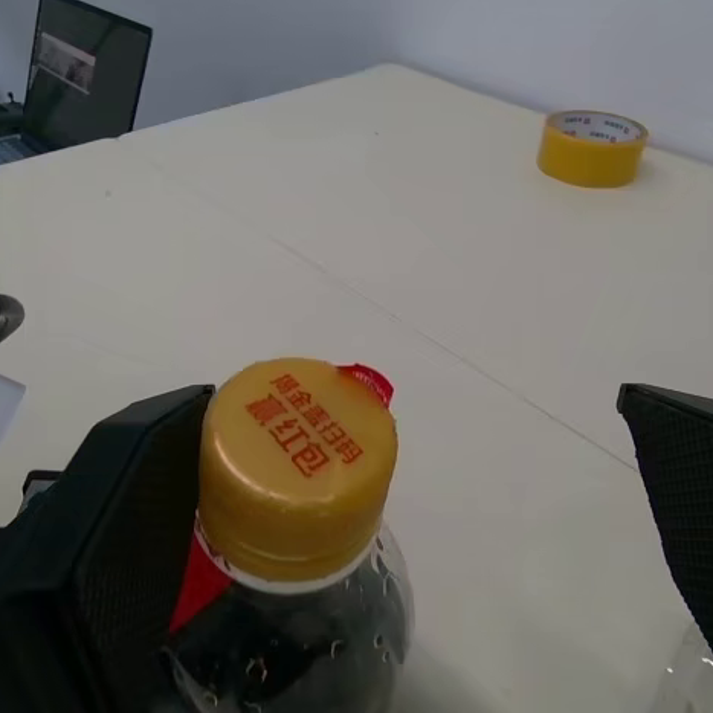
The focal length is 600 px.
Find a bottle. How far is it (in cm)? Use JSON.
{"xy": [292, 622], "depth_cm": 10.2}
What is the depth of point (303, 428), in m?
0.092
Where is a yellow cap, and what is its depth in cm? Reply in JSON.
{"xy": [298, 438], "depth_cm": 9.1}
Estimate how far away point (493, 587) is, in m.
0.238
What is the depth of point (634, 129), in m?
0.540
